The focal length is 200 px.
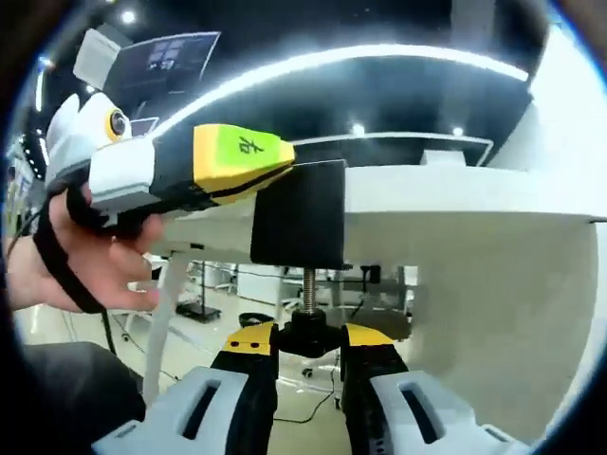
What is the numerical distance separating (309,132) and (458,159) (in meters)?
2.720

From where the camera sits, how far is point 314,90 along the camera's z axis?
226.8cm

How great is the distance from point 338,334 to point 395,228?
0.236 ft

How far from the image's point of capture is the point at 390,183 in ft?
0.295

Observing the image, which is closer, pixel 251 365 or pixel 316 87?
pixel 251 365

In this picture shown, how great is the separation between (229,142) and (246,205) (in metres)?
0.055

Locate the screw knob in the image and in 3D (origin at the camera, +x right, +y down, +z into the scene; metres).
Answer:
(309,334), at (-0.002, 0.057, 0.096)

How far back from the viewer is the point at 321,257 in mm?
91

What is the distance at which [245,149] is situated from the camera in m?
0.071

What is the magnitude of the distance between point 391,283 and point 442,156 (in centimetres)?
297.8

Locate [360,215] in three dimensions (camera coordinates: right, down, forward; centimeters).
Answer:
(2.4, -0.6, 9.6)

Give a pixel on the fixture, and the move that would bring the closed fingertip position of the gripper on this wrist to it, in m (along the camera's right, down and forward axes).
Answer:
(299, 226), offset (-0.018, -0.056, -0.031)

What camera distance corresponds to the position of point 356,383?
0.056 m

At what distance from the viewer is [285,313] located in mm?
2232

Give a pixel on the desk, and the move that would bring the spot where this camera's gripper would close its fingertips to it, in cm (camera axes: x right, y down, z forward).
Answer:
(455, 204), offset (5.7, -6.6, -5.1)

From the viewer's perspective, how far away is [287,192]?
102 millimetres

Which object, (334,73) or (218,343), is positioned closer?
(218,343)

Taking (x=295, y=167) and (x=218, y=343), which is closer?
(x=295, y=167)

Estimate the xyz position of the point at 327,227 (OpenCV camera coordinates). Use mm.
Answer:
(7, 0, 93)

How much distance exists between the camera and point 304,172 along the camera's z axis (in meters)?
0.102
